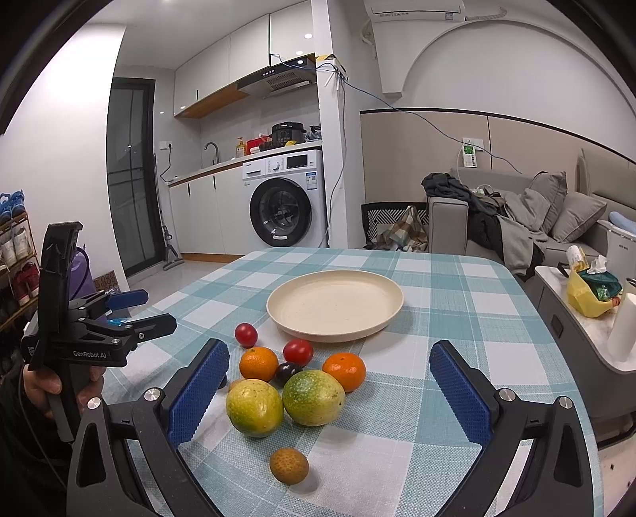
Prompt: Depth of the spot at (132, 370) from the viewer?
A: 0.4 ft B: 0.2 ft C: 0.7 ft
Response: C

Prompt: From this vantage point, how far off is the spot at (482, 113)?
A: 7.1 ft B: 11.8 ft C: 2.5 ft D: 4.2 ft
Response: D

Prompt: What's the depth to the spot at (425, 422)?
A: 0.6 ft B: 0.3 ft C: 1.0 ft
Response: A

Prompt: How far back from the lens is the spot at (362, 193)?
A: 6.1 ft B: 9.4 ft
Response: A

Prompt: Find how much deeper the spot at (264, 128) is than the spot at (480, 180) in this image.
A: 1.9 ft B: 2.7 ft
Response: A

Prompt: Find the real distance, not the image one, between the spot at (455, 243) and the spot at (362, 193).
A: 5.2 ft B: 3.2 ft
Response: B

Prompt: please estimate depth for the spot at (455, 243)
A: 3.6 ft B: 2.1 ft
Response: A

